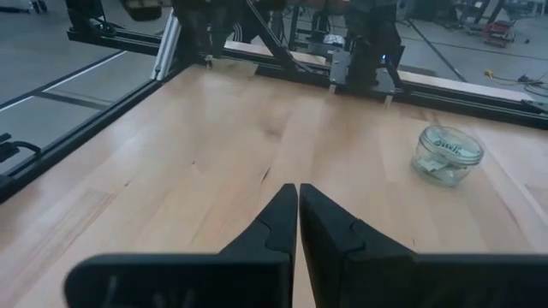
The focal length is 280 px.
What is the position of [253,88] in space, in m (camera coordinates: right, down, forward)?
(-0.037, -0.125, 0.521)

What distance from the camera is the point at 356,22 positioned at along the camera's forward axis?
462mm

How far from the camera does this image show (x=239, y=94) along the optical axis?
496 mm

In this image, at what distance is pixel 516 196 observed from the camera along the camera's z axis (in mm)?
349

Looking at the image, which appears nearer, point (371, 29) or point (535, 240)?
point (535, 240)

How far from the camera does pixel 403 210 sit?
30.8cm

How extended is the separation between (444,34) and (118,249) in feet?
17.095

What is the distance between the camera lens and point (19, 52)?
240.3cm

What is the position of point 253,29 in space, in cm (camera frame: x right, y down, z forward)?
(-3.9, -23.6, 52.3)

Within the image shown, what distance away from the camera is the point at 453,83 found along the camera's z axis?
2.100ft

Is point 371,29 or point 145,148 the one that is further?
point 371,29

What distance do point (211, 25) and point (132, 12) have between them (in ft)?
0.319

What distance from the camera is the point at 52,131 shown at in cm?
157.6

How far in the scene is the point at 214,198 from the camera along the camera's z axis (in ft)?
0.964

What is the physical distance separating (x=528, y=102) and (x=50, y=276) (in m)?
0.786

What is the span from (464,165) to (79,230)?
0.412 metres

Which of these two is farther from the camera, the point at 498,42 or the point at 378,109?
the point at 498,42
